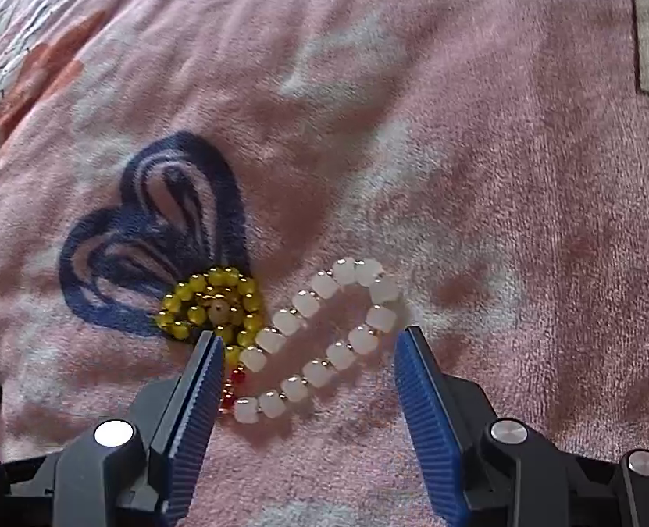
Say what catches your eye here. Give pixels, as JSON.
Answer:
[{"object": "yellow bead bracelet", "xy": [212, 302]}, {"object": "white bead bracelet", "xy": [337, 329]}]

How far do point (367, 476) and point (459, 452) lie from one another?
0.082 metres

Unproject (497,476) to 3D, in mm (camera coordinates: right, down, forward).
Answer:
(30, 38, 74)

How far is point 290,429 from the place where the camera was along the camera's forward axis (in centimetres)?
16.6

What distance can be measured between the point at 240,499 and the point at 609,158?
0.177m

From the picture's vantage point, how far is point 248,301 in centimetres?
19.5

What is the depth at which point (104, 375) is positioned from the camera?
202mm

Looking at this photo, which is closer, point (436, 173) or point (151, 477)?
point (151, 477)

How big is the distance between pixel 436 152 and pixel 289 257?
0.234ft

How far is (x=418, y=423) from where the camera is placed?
0.099 meters

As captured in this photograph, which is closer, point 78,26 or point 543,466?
point 543,466

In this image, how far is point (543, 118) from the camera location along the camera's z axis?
0.155 meters

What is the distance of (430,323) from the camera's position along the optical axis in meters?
0.160

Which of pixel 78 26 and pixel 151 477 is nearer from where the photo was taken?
pixel 151 477

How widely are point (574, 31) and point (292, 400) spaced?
0.604 feet

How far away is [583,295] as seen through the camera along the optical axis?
0.445 ft

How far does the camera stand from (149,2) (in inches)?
12.66

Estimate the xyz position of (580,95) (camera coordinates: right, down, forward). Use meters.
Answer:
(0.096, -0.060, 0.152)
